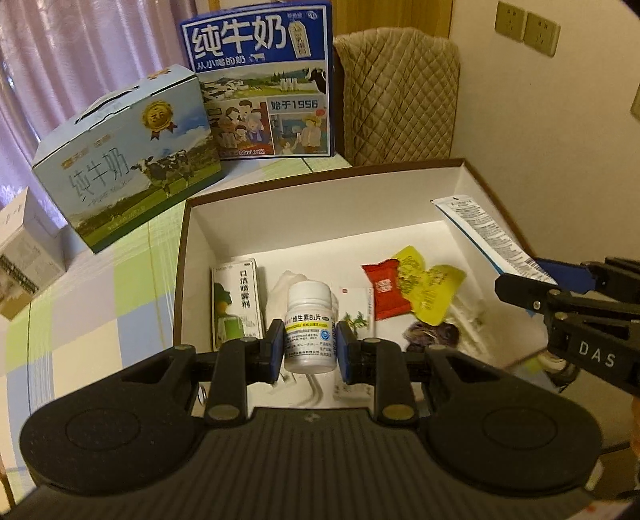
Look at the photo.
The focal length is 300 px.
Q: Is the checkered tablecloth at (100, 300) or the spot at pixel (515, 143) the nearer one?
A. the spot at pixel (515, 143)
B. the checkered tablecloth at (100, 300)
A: B. the checkered tablecloth at (100, 300)
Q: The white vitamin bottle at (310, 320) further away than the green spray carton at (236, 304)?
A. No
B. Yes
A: A. No
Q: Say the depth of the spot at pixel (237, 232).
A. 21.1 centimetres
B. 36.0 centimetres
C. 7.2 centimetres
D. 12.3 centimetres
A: B. 36.0 centimetres
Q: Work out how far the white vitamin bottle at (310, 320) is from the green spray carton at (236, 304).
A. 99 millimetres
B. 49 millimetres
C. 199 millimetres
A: C. 199 millimetres
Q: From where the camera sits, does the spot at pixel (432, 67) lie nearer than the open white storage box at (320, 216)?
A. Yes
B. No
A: B. No
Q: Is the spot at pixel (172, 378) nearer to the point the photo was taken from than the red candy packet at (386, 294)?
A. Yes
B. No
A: A. Yes
